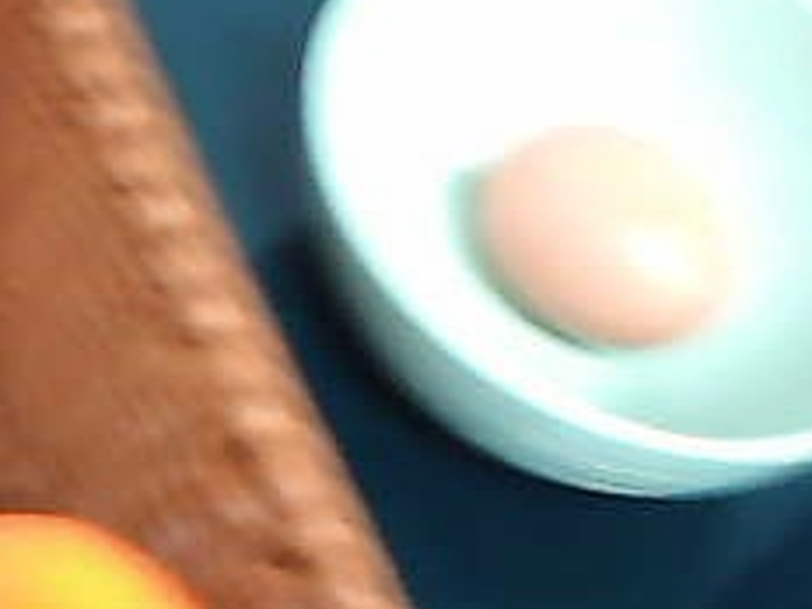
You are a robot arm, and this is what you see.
width (the brown egg seen at (600, 236)) (meters): 0.054
